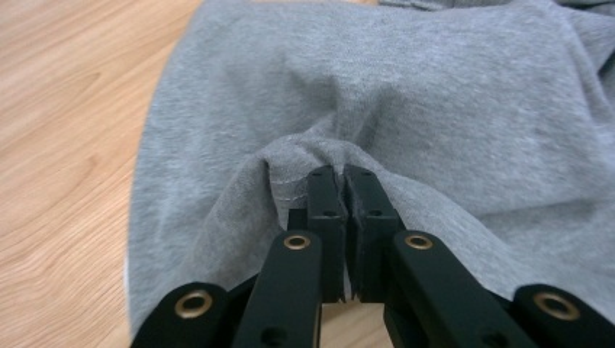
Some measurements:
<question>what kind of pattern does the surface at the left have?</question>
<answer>light wood grain</answer>
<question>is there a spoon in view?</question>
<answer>no, there isn't</answer>
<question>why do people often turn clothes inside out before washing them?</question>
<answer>it helps protect the outer side from fading and wear.</answer>
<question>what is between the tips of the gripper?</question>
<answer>a fold of grey cloth</answer>
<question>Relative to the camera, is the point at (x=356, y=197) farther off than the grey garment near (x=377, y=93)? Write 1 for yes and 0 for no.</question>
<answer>0</answer>
